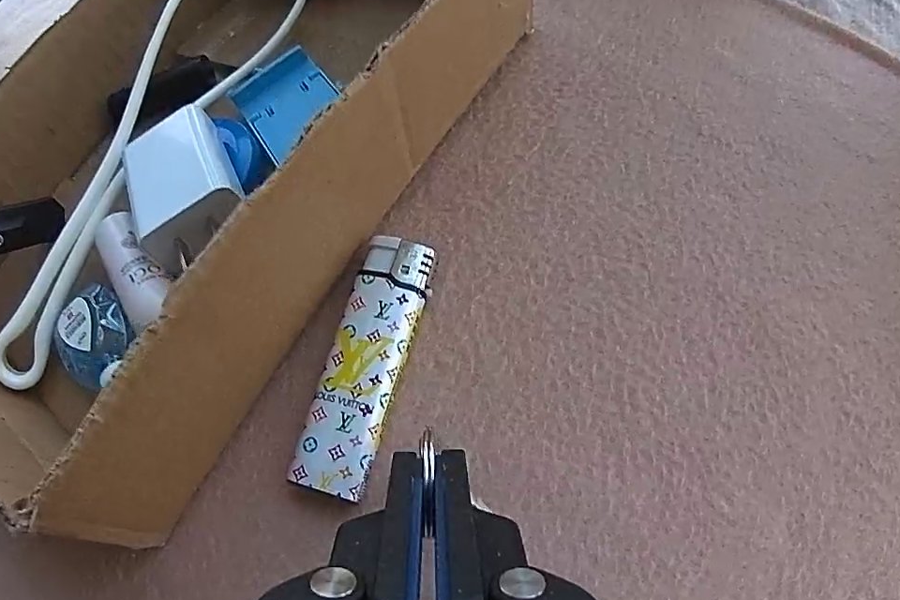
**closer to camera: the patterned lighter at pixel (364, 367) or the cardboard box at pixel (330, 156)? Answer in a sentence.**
Of the patterned lighter at pixel (364, 367) and the cardboard box at pixel (330, 156), the one in front from the camera's view is the cardboard box.

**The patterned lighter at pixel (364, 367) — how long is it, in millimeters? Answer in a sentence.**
The true length of the patterned lighter at pixel (364, 367), not its pixel size, is 80 mm.

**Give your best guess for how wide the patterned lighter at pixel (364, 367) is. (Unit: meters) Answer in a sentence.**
The true width of the patterned lighter at pixel (364, 367) is 0.022 m.

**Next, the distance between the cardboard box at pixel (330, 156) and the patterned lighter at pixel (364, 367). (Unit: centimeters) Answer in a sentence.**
The estimated distance from the patterned lighter at pixel (364, 367) to the cardboard box at pixel (330, 156) is 6.0 cm.

